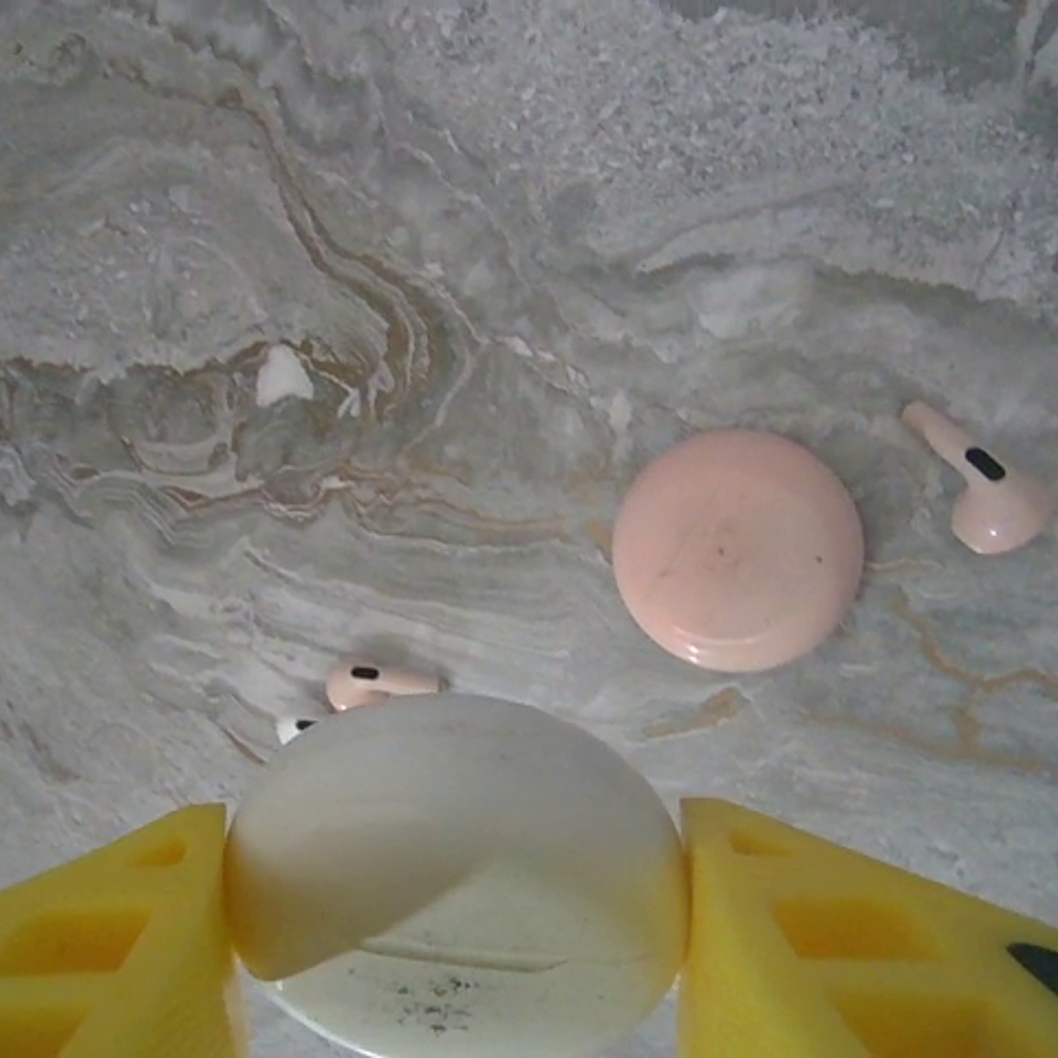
Input: Rotate the picture so its right edge becomes the top. Is the pink round disc now above or below the pink-tinted earbud at [360, 682]?
Output: above
Input: If a cursor that belongs on the pink-tinted earbud at [360, 682] sat on the pink round disc instead, which way would it be off, left or right?
Output: right
